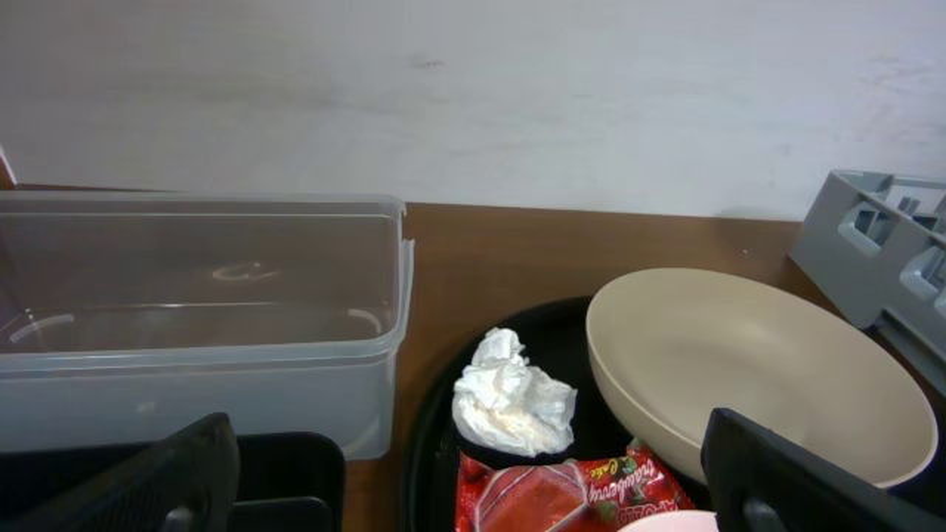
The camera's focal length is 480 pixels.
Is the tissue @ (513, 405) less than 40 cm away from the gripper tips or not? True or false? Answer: True
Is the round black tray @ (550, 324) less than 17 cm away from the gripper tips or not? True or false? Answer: False
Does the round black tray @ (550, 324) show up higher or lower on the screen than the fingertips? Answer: Higher
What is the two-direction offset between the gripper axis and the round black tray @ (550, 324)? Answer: 6.1 cm right; 14.9 cm down
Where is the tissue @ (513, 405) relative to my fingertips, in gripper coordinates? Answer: 2.2 cm right; 13.1 cm down; 15.3 cm forward
